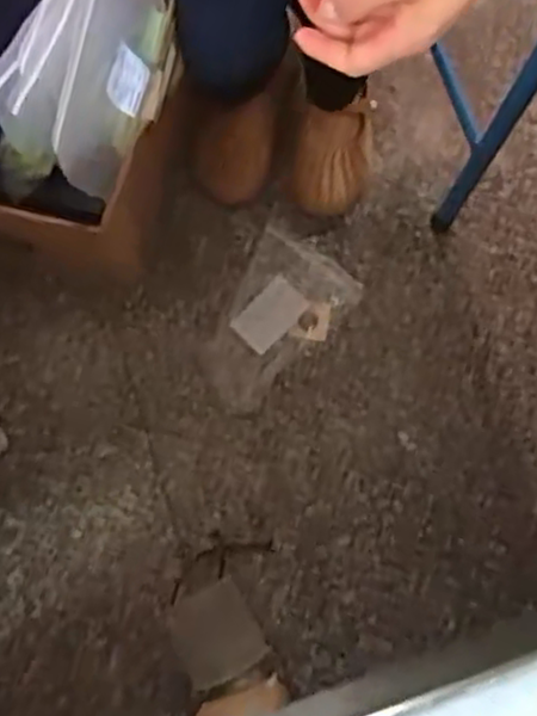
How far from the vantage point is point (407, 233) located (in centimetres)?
94.7

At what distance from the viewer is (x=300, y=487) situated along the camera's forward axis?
89.3 centimetres

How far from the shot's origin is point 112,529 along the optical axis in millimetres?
881

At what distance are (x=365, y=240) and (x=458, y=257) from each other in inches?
4.37

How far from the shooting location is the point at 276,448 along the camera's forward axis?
901 millimetres

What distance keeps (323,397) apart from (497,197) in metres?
0.318

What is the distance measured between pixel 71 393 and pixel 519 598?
1.750 ft

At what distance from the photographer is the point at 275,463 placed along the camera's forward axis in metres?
0.898

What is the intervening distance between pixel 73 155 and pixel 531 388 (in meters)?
0.567

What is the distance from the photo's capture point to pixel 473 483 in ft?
2.947

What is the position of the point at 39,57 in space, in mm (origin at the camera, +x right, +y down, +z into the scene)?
(-177, -233, 617)

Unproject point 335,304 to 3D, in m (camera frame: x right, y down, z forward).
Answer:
(0.077, -0.061, 0.918)

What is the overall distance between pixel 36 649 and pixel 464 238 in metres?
0.656

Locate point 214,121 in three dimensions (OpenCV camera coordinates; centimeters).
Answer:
(-6.1, -26.8, 90.0)

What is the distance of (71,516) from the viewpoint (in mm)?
882

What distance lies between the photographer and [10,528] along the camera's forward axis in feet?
2.884

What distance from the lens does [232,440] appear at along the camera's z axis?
0.900 metres

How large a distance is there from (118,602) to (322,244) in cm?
45.0
